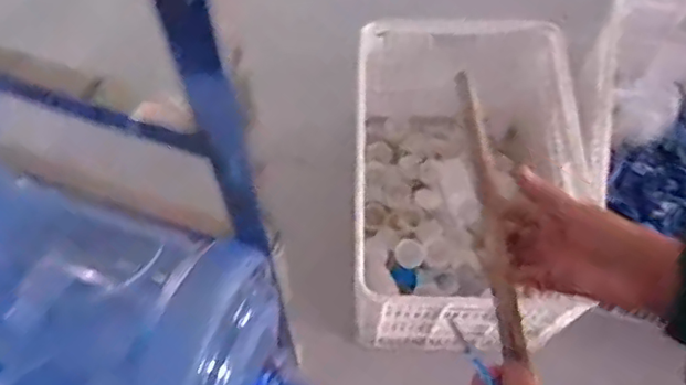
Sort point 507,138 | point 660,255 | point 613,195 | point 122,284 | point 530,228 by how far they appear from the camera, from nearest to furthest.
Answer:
point 660,255 → point 530,228 → point 122,284 → point 613,195 → point 507,138

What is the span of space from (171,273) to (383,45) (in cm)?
85.4

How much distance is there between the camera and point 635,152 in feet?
4.31

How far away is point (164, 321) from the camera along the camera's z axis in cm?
62.8

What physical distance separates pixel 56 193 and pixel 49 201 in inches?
0.42

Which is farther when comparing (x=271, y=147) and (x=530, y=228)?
(x=271, y=147)

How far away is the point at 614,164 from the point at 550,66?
24.0 cm

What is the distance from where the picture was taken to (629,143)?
1.31 meters

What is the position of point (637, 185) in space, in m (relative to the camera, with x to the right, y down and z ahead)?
(0.589, -0.014, 1.309)

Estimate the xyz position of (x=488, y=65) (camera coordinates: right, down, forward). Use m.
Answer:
(0.297, -0.259, 1.318)

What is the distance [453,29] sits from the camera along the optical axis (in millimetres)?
1296

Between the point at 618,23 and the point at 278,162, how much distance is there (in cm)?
79.1

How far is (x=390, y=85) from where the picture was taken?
1426mm

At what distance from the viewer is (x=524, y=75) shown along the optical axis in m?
1.31

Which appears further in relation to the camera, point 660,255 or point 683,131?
point 683,131

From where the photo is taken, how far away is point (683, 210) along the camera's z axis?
1285mm

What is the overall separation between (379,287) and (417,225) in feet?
0.54

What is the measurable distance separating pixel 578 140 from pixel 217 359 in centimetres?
83.0

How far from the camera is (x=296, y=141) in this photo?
147.6cm

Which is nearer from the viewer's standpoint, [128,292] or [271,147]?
[128,292]

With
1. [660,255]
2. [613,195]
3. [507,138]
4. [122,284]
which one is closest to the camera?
[660,255]

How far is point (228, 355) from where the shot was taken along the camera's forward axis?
62.6cm

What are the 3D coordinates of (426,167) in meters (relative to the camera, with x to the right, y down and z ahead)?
(0.188, -0.057, 1.456)
